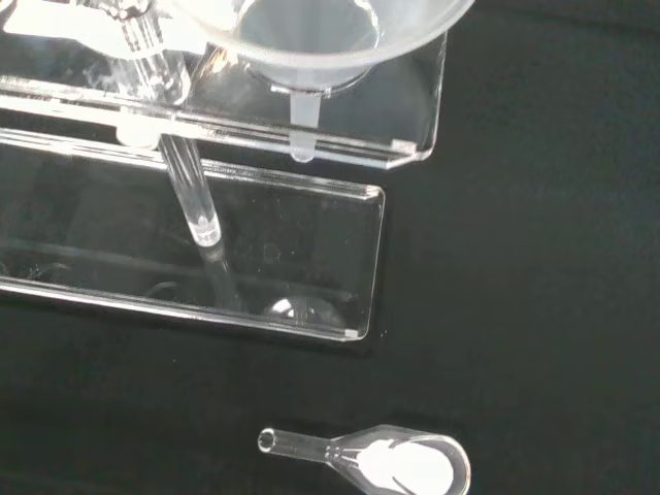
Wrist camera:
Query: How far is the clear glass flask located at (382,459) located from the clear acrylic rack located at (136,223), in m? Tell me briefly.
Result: Estimated: 0.191 m.
